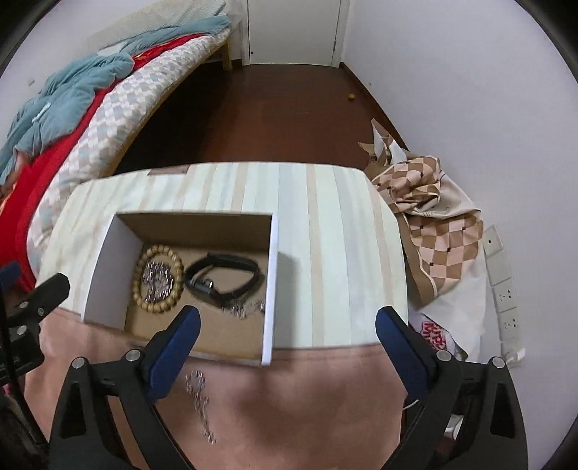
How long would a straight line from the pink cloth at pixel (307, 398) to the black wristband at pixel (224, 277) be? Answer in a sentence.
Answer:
My estimate is 14.9 cm.
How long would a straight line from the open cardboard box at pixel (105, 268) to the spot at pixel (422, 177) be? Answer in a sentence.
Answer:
My estimate is 68.1 cm.
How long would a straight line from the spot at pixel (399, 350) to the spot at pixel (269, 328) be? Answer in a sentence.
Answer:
My estimate is 8.6 cm.
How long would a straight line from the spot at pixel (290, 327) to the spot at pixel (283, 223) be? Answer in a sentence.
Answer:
My estimate is 11.7 cm.
